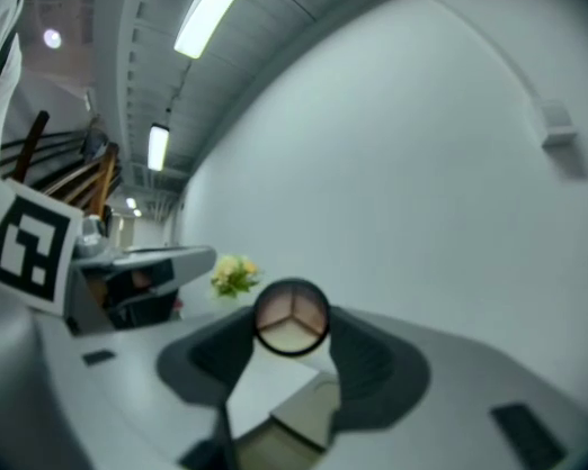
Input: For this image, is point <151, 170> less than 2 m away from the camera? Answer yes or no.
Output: No
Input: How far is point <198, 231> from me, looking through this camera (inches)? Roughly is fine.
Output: 63 in
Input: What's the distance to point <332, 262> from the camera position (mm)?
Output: 458 mm
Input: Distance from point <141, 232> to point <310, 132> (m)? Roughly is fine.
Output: 5.44 m
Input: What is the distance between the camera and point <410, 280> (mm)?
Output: 311 mm
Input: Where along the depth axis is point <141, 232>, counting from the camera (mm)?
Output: 3801 mm
